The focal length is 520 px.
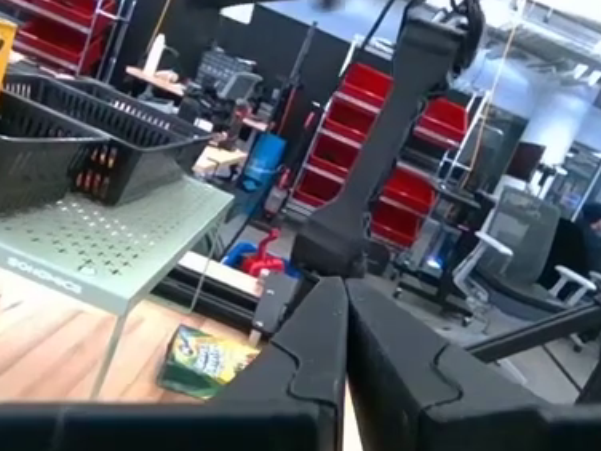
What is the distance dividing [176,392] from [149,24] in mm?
4142

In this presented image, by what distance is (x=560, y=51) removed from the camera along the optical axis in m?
4.09

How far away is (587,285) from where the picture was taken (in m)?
3.11

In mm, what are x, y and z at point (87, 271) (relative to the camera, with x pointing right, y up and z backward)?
(-114, -24, -275)

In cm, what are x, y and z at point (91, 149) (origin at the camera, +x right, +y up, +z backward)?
(-14.3, 5.2, -35.2)

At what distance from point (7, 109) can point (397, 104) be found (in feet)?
1.30

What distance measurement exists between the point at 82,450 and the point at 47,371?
441 mm

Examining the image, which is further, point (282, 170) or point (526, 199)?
point (282, 170)

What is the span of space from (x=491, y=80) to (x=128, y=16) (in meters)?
2.97

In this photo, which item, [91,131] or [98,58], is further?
[98,58]

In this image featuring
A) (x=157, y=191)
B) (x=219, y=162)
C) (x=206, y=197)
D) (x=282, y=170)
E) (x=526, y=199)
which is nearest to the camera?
(x=157, y=191)

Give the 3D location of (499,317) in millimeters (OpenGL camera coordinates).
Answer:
(1203, -555, -3138)

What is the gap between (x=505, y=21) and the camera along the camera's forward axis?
4.04m

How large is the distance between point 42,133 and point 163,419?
36.9 cm

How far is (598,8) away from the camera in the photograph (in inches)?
150.76

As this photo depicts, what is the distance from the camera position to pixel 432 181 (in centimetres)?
388.7

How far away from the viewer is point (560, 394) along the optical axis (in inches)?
128.07

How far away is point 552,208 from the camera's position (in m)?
3.38

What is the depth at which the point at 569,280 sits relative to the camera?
10.561 ft

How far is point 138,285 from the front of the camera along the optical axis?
0.28 metres

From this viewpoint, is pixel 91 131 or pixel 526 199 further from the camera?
pixel 526 199

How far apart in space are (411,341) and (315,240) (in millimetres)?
517

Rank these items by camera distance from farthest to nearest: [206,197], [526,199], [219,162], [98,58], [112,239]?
[98,58]
[526,199]
[219,162]
[206,197]
[112,239]
